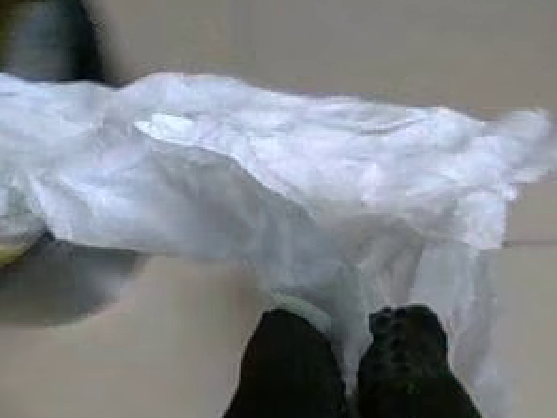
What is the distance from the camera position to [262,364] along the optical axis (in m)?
0.07

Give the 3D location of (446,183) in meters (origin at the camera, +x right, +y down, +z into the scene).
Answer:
(0.027, -0.004, 0.122)

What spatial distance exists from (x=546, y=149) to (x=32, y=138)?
0.279 ft

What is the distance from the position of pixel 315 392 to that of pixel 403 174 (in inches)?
2.41

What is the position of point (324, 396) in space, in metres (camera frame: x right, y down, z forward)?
(0.004, 0.017, 0.069)

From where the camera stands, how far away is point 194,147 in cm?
12.0

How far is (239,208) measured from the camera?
11.1 cm

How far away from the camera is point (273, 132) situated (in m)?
0.13

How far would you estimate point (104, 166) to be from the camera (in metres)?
0.12

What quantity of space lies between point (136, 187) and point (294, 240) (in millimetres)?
30

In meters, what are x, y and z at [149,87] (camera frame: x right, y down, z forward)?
(-0.023, -0.021, 0.135)

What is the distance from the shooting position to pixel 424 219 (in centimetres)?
11.8

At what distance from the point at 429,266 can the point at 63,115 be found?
67 mm

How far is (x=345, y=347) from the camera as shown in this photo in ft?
0.28

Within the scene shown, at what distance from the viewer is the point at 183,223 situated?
0.382 ft

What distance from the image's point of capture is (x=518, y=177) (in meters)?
0.12

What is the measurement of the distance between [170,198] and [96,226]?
0.01 m
